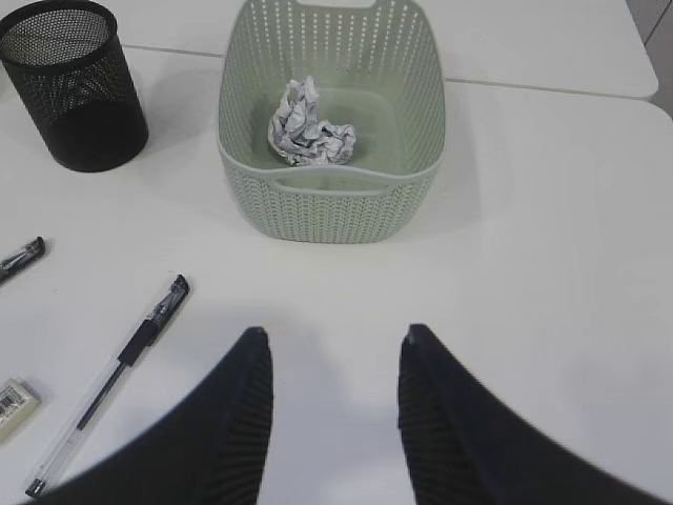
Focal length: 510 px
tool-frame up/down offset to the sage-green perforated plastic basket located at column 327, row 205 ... 4.8 centimeters down.
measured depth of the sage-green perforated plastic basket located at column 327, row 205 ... 33.1 centimeters.
